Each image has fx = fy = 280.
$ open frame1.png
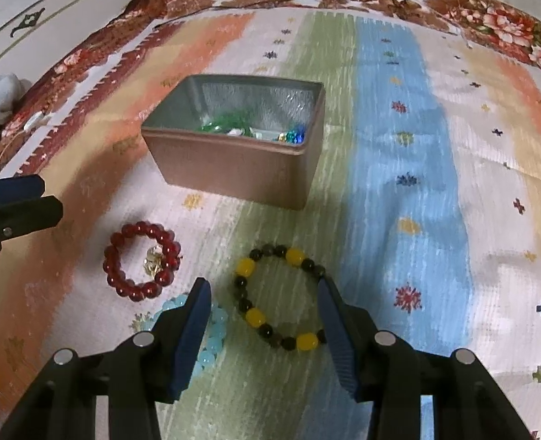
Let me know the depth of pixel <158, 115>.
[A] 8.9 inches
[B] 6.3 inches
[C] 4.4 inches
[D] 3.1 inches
[A]
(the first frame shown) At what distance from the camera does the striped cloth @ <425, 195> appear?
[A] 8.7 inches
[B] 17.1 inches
[A]
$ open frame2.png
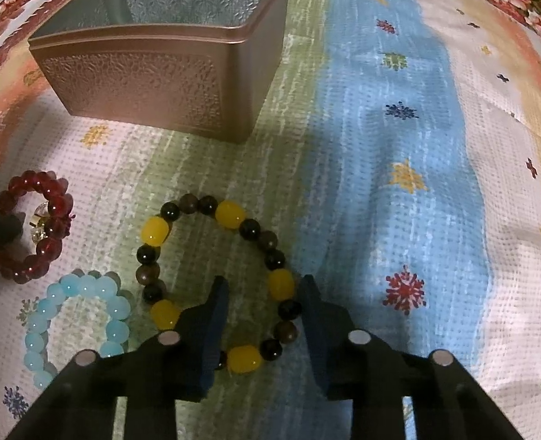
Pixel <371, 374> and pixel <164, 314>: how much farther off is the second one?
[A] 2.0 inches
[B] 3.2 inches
[A]
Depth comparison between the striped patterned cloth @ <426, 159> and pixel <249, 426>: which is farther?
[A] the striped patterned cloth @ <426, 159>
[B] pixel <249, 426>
[A]
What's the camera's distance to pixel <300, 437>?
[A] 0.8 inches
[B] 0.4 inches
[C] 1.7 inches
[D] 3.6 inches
[D]
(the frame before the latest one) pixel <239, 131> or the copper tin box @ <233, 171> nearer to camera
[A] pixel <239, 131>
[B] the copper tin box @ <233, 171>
[B]
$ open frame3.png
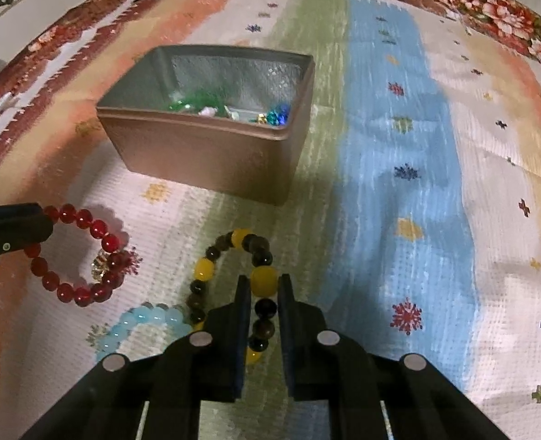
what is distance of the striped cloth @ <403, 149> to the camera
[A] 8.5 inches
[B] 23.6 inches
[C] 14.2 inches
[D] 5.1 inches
[A]
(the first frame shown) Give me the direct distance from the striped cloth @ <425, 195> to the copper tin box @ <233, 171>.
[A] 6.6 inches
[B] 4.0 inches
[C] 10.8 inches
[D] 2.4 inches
[A]
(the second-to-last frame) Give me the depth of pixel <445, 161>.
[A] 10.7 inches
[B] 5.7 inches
[B]
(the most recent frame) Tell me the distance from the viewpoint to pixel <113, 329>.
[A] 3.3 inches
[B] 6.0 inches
[B]
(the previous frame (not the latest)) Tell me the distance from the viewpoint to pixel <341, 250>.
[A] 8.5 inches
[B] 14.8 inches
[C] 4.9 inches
[C]
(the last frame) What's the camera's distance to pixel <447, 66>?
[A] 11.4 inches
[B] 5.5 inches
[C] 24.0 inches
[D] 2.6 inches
[A]
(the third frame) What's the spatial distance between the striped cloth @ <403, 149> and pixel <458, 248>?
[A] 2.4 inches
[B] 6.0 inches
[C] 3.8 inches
[C]
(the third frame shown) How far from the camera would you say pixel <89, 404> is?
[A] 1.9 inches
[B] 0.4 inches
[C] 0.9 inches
[A]
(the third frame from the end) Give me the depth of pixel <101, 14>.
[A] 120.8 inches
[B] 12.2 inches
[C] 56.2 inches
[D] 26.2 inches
[D]
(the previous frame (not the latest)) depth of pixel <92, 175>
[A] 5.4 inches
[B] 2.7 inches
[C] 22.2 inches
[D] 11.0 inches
[A]
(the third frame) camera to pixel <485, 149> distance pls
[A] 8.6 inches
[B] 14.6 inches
[A]
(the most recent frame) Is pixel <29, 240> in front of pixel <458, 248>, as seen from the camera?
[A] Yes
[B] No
[A]
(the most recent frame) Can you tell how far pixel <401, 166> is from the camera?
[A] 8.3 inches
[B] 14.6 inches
[A]
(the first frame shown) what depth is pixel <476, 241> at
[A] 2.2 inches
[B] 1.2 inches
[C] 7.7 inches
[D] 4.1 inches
[C]
